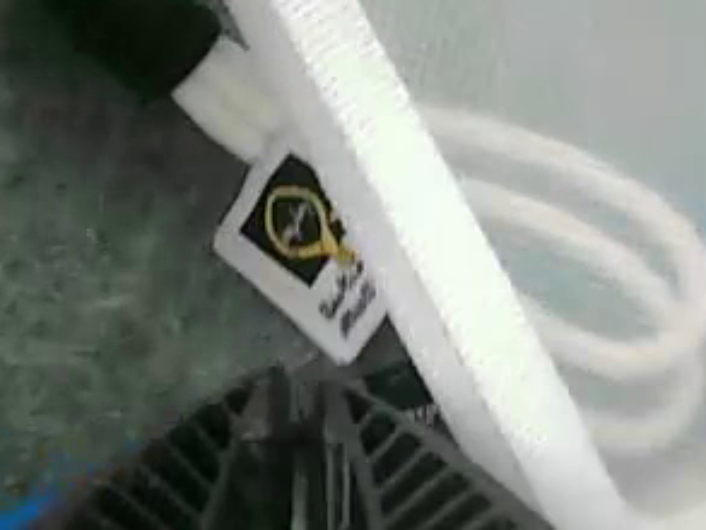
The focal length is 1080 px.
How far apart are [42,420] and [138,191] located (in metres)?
0.04

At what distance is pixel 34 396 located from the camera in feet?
0.54

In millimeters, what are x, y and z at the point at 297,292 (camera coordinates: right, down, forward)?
(-9, 4, 169)

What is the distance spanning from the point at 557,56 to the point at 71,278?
8.3cm

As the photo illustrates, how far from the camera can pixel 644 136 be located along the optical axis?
17.1 centimetres

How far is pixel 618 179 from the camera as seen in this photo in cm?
16.9

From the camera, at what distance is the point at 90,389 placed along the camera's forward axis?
16.5cm

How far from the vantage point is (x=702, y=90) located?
0.574 ft

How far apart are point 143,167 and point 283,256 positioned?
2.6 cm

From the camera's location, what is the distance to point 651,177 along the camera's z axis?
6.71 inches

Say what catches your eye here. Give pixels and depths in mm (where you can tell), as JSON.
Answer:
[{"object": "small label", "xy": [302, 239], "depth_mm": 170}, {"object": "looped white cord", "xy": [598, 258]}]

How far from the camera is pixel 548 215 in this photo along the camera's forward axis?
0.17 meters

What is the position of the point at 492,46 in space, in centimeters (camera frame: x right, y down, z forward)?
(2.2, -3.4, 16.7)

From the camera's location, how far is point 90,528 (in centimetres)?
9.9

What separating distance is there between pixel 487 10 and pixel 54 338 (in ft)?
0.27
